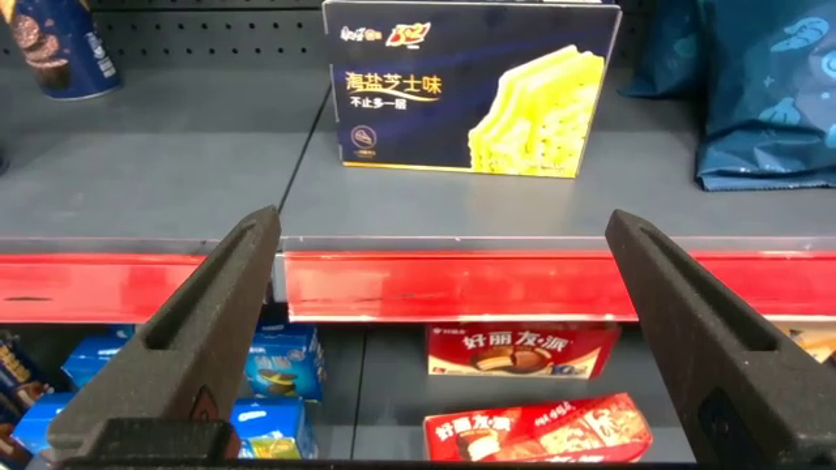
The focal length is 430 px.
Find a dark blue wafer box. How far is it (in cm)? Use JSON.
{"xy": [472, 90], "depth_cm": 27.2}
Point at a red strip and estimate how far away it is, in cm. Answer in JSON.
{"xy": [456, 282], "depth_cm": 25.5}
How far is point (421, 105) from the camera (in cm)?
27.9
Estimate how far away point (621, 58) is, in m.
0.470
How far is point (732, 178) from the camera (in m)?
0.292
